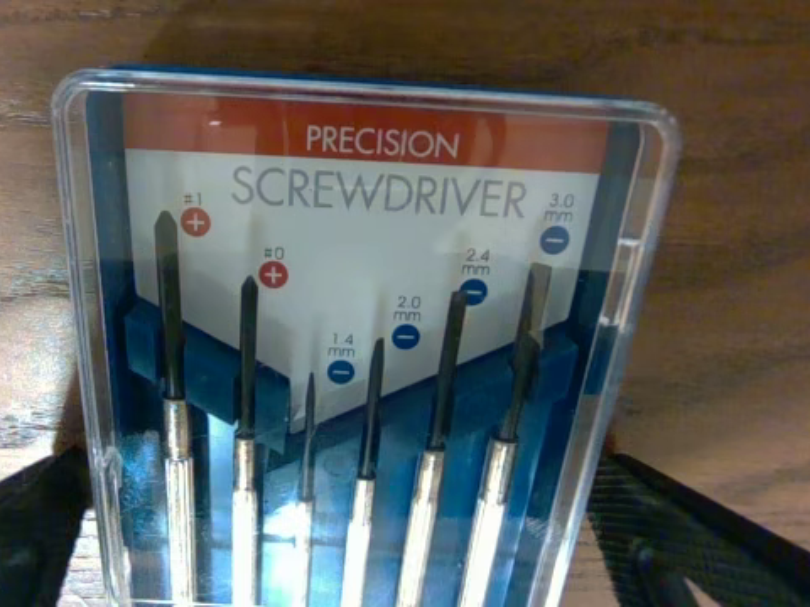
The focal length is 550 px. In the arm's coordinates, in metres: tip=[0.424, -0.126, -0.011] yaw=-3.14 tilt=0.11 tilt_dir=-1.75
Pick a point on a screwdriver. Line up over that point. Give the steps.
Screwdriver: at (431, 464)
Spot straight below the gripper: (329, 502)
Gap right in the image: about 0.016 m
Gap up in the image: about 0.012 m
Image right, in the arm's axes = (cos(yaw), sin(yaw)) = (cos(-3.14), sin(-3.14)) = (-1.000, -0.002)
Image up, in the arm's axes = (-sin(yaw), cos(yaw)) = (0.002, -1.000)
Move = gap right * image right + gap up * image up = 0.016 * (-1.000, -0.002) + 0.012 * (0.002, -1.000) = (-0.016, -0.012) m
New position = tip + move = (0.424, -0.126) + (-0.016, -0.012) = (0.408, -0.138) m
Length of the move = sqrt((-0.016)^2 + (-0.012)^2) = 0.02000 m
Lined up to begin with (within 0.02 m)? 0.02000 >= 0.02, so no
